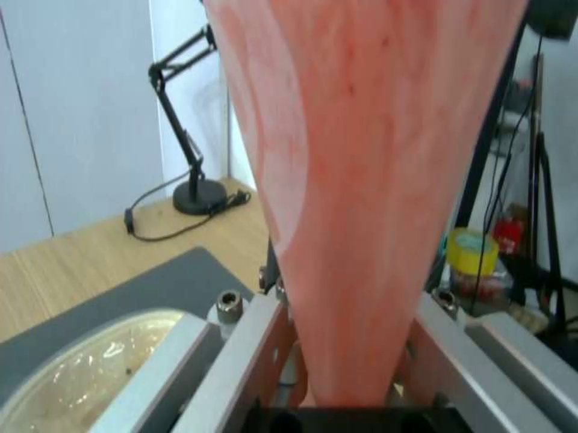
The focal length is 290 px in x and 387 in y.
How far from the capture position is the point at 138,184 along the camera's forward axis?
1147mm

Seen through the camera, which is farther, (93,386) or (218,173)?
(218,173)

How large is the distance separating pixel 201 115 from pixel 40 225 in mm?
584

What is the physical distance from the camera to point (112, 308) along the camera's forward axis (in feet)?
1.60

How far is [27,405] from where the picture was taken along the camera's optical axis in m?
0.29

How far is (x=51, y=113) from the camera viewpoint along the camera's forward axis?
0.89 meters

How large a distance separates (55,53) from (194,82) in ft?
1.30

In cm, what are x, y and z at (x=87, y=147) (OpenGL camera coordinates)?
(-68.6, 17.6, -98.6)

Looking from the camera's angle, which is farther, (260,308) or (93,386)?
(93,386)

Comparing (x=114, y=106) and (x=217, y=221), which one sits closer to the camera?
(x=217, y=221)

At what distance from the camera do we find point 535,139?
1775mm

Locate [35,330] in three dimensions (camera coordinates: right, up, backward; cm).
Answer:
(-38.7, -13.1, -44.1)

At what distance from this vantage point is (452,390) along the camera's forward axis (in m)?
0.07

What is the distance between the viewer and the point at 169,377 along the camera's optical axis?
0.07 m

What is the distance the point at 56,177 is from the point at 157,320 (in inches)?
32.63

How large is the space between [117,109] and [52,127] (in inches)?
7.62

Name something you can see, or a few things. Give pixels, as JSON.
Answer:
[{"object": "cup", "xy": [374, 181]}]

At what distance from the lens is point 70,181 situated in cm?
97.3
